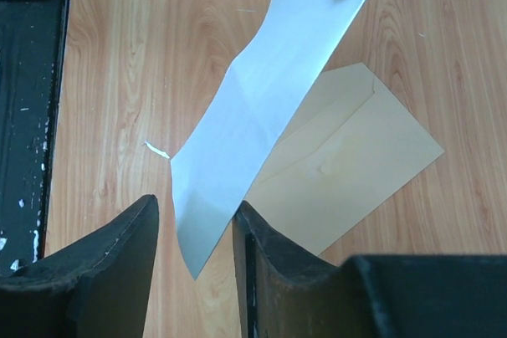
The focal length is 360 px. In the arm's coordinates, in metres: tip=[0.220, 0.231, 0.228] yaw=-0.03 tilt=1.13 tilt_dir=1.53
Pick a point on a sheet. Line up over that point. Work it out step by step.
Sheet: at (274, 69)
Spot straight below the gripper: (194, 208)
Gap right in the image ~ 0.032 m
Gap up in the image ~ 0.052 m
Image right, in the arm's axes = (cos(yaw), sin(yaw)) = (cos(-0.03), sin(-0.03)) = (1.000, -0.030)
Image up, in the arm's axes = (-sin(yaw), cos(yaw)) = (0.030, 1.000)
Move = gap right * image right + gap up * image up = 0.032 * (1.000, -0.030) + 0.052 * (0.030, 1.000) = (0.034, 0.051) m
Target = tip + move = (0.220, 0.231) + (0.034, 0.051) = (0.254, 0.282) m
Distance to move = sqrt(0.034**2 + 0.051**2) = 0.061 m
Lined up before the move (within 0.02 m)? 0.061 >= 0.02, so no
